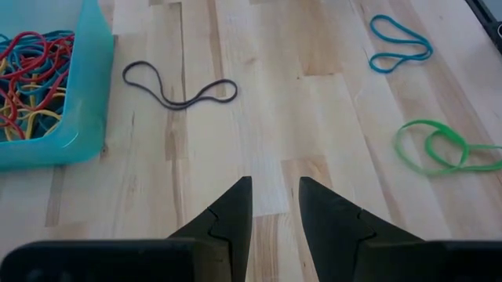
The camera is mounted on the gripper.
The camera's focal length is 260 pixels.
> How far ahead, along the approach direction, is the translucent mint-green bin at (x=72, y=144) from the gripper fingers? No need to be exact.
Looks like 10 centimetres.
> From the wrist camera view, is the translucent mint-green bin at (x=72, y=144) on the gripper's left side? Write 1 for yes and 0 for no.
1
